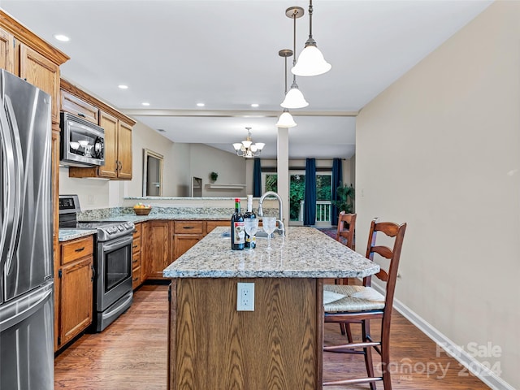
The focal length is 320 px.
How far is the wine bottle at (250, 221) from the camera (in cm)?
173.3
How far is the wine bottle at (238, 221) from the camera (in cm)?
165.9
